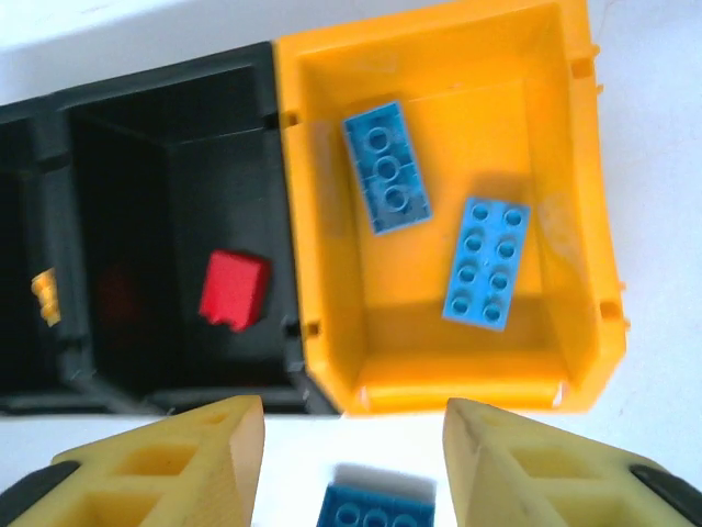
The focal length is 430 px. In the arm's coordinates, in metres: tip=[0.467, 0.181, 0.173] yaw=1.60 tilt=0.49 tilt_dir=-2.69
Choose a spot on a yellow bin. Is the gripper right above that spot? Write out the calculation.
Yellow bin: pixel (461, 384)
Going straight down, the gripper lands at: (412, 318)
Gap right in the image ≈ 0.025 m
Gap up in the image ≈ -0.024 m
Image right, in the arm's axes = (cos(yaw), sin(yaw)) = (cos(1.60), sin(1.60)) = (-0.029, 1.000)
Image up, in the arm's axes = (-sin(yaw), cos(yaw)) = (-1.000, -0.029)
Move = gap right · image right + gap up · image up = 0.025 · (-0.029, 1.000) + (-0.024) · (-1.000, -0.029) = (0.023, 0.026) m
Goal = tip + move = (0.467, 0.181) + (0.023, 0.026) = (0.490, 0.207) m
Distance to move = √(0.023² + 0.026²) = 0.035 m
Lined up (within 0.02 m)? 0.035 ≥ 0.02, so no
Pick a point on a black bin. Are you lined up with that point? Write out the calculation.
Black bin: pixel (144, 92)
Going straight down, the gripper lands at: (412, 318)
Gap right in the image ≈ -0.117 m
Gap up in the image ≈ 0.109 m
Image right, in the arm's axes = (cos(yaw), sin(yaw)) = (cos(1.60), sin(1.60)) = (-0.029, 1.000)
Image up, in the arm's axes = (-sin(yaw), cos(yaw)) = (-1.000, -0.029)
Move = gap right · image right + gap up · image up = -0.117 · (-0.029, 1.000) + 0.109 · (-1.000, -0.029) = (-0.106, -0.120) m
Goal = tip + move = (0.467, 0.181) + (-0.106, -0.120) = (0.361, 0.061) m
Distance to move = √((-0.106)² + (-0.120)²) = 0.160 m
Lined up (within 0.02 m)? 0.160 ≥ 0.02, so no
